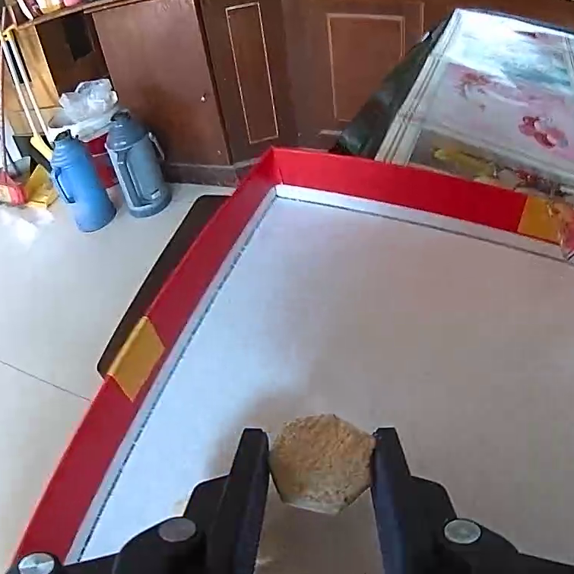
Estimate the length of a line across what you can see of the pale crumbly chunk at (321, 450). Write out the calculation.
Actual span ≈ 2.5 cm
Edge pixels: (315, 512), (325, 414)
Span in the image = sqrt((325 - 315)^2 + (512 - 414)^2) = 99 px
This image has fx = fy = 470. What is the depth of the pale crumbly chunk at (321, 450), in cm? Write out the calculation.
Depth = focal length * actual span / span in the image = 470 * 2.5 / 99 = 11.9 cm
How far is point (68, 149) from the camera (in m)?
1.24
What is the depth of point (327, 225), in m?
0.21
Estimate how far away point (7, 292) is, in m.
1.32
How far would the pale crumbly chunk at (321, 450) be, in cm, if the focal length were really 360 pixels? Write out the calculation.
Depth = focal length * actual span / span in the image = 360 * 2.5 / 99 = 9.1 cm
